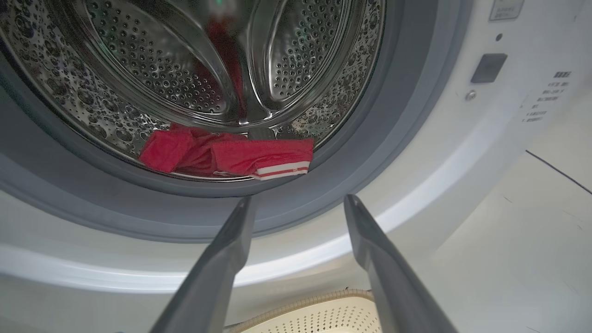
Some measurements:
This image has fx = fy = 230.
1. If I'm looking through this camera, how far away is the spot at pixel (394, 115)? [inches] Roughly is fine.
6 in
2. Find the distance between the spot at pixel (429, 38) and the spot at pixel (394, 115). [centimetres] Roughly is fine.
5 cm
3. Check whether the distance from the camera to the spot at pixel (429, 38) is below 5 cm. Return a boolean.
False
